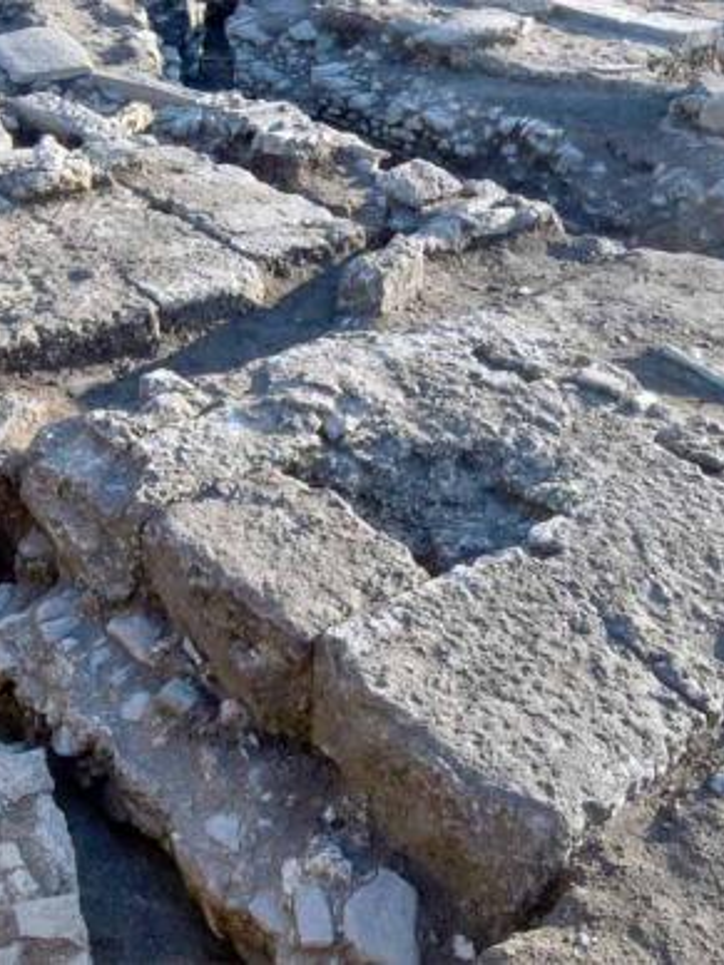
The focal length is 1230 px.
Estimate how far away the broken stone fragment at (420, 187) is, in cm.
536.7
